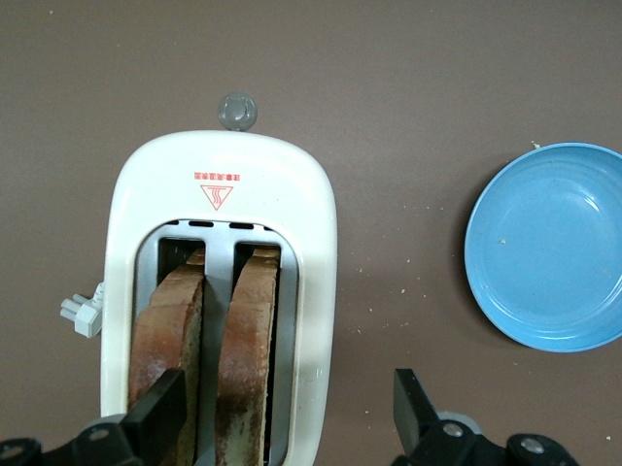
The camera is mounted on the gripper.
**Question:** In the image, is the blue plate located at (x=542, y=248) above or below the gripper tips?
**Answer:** above

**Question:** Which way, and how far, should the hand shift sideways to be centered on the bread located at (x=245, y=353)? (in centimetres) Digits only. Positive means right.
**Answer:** -1.6

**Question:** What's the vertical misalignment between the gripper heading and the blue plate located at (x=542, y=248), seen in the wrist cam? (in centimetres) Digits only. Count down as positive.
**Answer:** -3.3

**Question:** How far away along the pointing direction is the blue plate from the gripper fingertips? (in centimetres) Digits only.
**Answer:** 21.0

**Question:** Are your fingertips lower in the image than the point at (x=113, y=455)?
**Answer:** no

